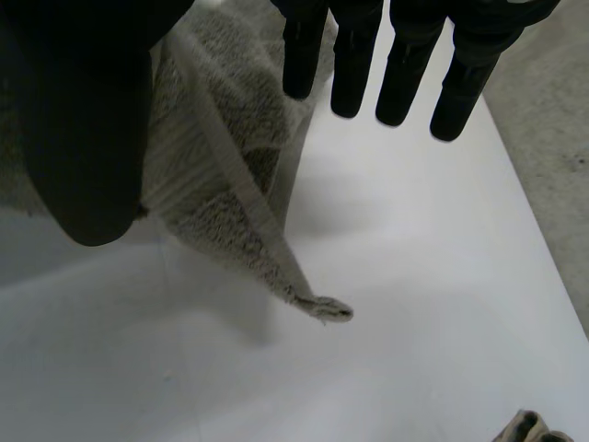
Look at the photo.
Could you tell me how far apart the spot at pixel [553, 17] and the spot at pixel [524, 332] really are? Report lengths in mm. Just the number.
428

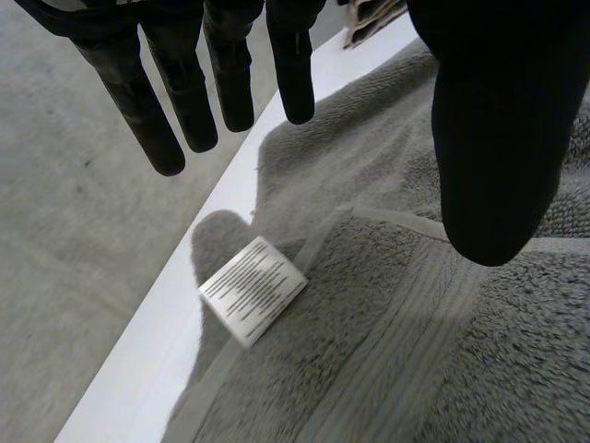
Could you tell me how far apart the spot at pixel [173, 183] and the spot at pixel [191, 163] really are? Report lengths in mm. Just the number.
51

